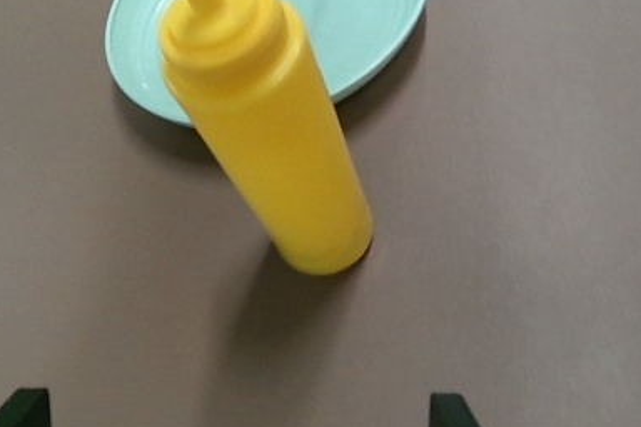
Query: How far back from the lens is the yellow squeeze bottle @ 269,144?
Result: 0.204 m.
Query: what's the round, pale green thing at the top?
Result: a plate
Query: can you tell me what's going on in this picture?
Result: a yellow squeeze bottle stands on a plain brownish surface in front of a pale green plate, with two dark gripper tips peeking in at the bottom.
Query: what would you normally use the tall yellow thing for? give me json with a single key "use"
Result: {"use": "holding and squeezing out sauces like mustard"}
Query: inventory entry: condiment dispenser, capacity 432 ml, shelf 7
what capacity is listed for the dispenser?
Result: 432 ml
